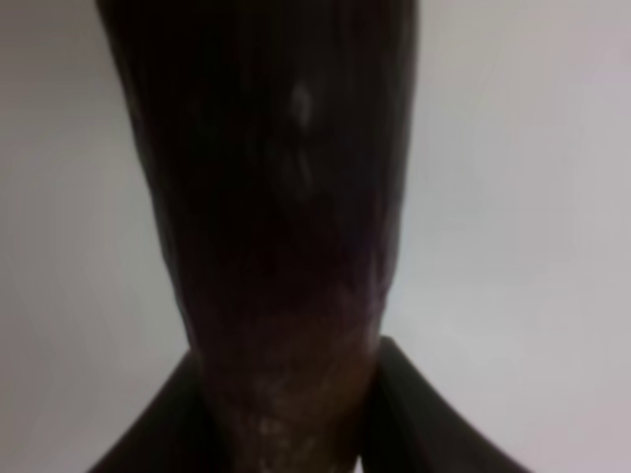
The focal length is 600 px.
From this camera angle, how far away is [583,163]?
0.23m

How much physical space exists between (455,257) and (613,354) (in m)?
0.08

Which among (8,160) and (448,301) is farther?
(448,301)

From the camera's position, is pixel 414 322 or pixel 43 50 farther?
pixel 414 322

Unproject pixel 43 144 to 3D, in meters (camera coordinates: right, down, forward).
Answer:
(-0.097, -0.037, 0.213)

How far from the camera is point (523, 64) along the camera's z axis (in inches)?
8.57

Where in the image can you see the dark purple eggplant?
[276,198]

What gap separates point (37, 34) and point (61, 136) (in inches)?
1.33

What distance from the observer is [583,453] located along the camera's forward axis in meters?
0.27

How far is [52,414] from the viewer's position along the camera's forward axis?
24.2 centimetres

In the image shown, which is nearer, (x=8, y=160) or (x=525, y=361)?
(x=8, y=160)

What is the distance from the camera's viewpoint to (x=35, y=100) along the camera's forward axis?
20.9 cm

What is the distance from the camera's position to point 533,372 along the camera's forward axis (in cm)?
25.3

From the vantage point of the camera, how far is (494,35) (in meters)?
0.21

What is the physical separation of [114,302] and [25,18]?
4.04 inches

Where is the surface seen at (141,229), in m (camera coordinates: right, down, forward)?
(-0.066, -0.007, 0.224)

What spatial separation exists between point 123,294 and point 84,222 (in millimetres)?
30

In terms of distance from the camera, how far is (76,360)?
0.24 metres
